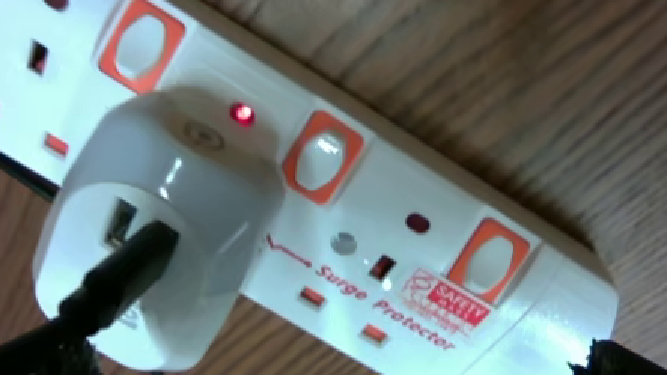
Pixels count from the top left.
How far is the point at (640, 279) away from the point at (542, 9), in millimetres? 91 millimetres
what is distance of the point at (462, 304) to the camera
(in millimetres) 136 millimetres
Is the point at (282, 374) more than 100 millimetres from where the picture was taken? yes
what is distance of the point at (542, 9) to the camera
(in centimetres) 12.5 centimetres
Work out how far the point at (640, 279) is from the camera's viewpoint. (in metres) 0.151 metres
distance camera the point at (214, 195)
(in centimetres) 10.4 centimetres
